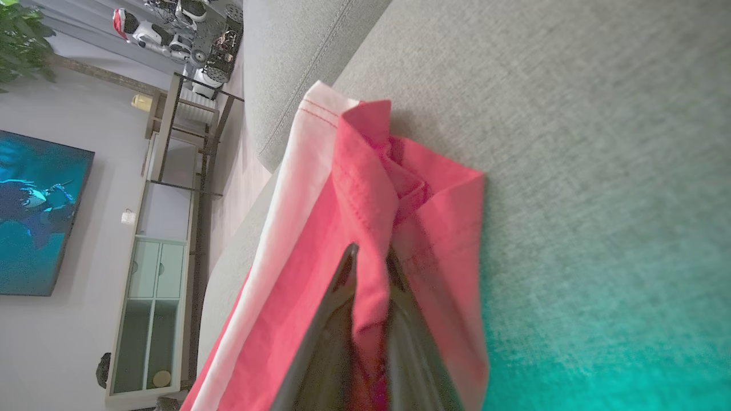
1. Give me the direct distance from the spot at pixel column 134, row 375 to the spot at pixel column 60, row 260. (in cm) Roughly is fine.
About 95 centimeters
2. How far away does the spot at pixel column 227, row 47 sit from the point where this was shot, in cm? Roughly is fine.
About 254 centimeters
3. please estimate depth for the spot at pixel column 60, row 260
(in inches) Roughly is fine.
About 70 inches
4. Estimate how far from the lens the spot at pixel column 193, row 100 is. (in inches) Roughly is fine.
About 110 inches
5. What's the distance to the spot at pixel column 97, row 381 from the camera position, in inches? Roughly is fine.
About 63 inches
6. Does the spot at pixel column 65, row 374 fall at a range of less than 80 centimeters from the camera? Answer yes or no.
No
